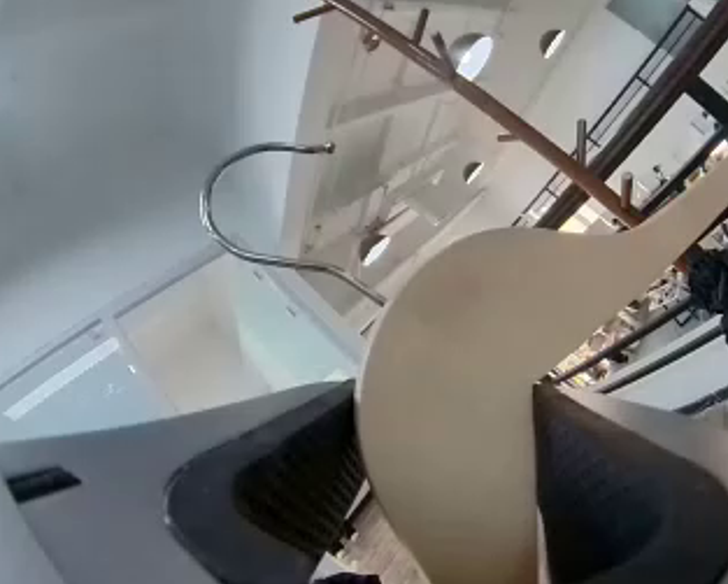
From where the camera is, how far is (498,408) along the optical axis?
0.305 feet

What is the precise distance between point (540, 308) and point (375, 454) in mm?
59

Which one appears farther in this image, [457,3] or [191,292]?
[457,3]

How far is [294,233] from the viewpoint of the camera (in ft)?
8.41

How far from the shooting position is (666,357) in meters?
1.12

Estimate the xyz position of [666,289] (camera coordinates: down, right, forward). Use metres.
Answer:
(0.198, 4.980, 4.615)

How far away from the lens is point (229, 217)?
252.7cm

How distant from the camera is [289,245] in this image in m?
2.63

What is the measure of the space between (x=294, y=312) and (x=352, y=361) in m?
0.50

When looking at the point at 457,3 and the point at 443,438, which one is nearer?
the point at 443,438

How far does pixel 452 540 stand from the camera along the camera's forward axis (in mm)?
91

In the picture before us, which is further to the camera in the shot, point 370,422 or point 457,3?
point 457,3

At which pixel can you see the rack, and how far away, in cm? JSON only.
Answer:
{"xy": [508, 119], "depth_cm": 53.6}

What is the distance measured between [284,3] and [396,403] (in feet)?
5.98

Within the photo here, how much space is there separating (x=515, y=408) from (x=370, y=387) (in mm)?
40

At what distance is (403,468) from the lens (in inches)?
3.63

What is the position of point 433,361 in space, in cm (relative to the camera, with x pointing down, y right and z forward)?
(1.9, 1.8, 9.3)

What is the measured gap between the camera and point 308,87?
1.50 meters
